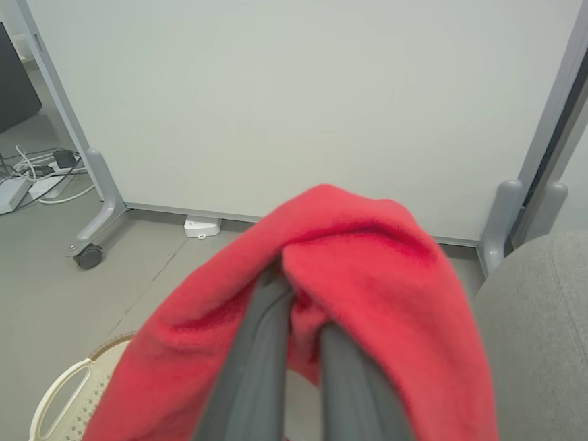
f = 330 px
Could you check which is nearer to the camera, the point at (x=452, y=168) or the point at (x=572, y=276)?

the point at (x=572, y=276)

